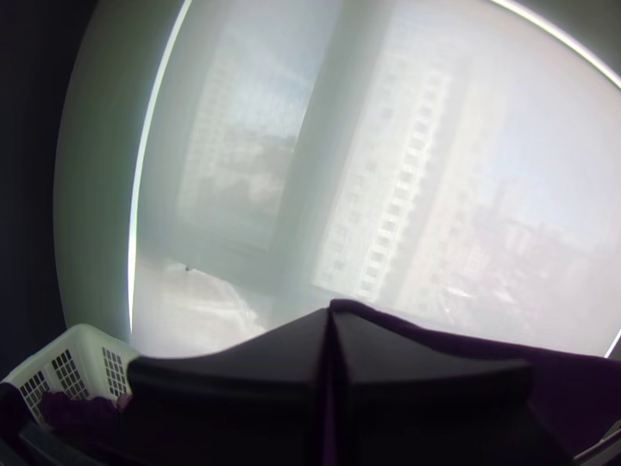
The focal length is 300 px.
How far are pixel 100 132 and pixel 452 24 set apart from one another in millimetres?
1168

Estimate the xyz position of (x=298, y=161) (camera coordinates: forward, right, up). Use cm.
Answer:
(74.9, -3.1, 18.2)

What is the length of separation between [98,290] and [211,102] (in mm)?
850

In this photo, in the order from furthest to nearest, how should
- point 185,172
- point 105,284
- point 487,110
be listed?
point 105,284, point 185,172, point 487,110

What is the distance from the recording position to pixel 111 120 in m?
0.80

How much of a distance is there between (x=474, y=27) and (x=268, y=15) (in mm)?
582

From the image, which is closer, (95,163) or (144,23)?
(144,23)

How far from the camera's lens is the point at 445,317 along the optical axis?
2.608ft

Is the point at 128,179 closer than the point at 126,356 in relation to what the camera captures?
No

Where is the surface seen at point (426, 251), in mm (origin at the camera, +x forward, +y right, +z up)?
(759, 312, -50)

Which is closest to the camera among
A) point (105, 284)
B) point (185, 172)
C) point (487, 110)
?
point (487, 110)

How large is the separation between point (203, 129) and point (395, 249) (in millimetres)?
624

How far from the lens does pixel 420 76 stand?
66.1cm

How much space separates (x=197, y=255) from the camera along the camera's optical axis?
0.84 m

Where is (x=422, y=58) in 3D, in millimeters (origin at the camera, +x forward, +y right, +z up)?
(648, 287, 464)

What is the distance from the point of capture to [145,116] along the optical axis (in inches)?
30.54

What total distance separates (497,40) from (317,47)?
521mm

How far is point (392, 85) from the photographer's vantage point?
0.68 meters

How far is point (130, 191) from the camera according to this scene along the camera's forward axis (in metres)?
0.84

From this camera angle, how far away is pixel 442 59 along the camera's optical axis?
63.9cm

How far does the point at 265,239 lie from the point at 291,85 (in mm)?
416

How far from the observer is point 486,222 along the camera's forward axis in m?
0.72
